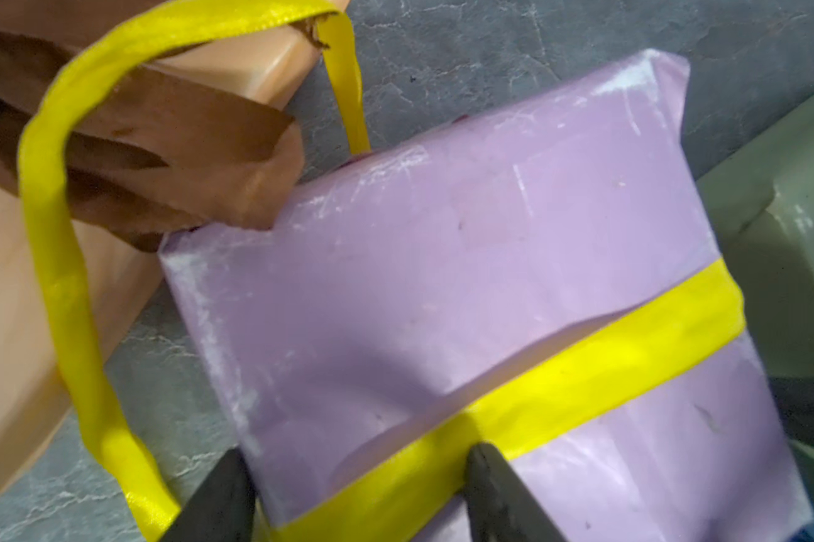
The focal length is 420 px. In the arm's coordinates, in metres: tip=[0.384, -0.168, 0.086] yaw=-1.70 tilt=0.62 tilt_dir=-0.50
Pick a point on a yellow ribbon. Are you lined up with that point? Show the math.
Yellow ribbon: pixel (343, 540)
Spot straight below the gripper: (351, 472)
Error right in the image ≈ -0.005 m
Error up in the image ≈ -0.006 m
Image right, in the arm's axes = (cos(yaw), sin(yaw)) = (cos(-1.70), sin(-1.70)) = (-0.129, -0.992)
Image up, in the arm's axes = (-sin(yaw), cos(yaw)) = (0.992, -0.129)
Move = error right × image right + error up × image up = -0.005 × (-0.129, -0.992) + (-0.006) × (0.992, -0.129) = (-0.005, 0.006) m
New position = tip + move = (0.384, -0.168) + (-0.005, 0.006) = (0.379, -0.162) m
Distance to move = √((-0.005)² + 0.006²) = 0.008 m
Lined up (within 0.02 m)? 0.008 < 0.02, so yes
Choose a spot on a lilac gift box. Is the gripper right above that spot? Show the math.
Lilac gift box: pixel (473, 244)
Spot straight below the gripper: (351, 472)
Error right in the image ≈ 0.024 m
Error up in the image ≈ 0.047 m
Image right, in the arm's axes = (cos(yaw), sin(yaw)) = (cos(-1.70), sin(-1.70)) = (-0.129, -0.992)
Image up, in the arm's axes = (-sin(yaw), cos(yaw)) = (0.992, -0.129)
Move = error right × image right + error up × image up = 0.024 × (-0.129, -0.992) + 0.047 × (0.992, -0.129) = (0.044, -0.030) m
New position = tip + move = (0.384, -0.168) + (0.044, -0.030) = (0.428, -0.198) m
Distance to move = √(0.044² + (-0.030)²) = 0.053 m
Lined up (within 0.02 m)? 0.053 ≥ 0.02, so no
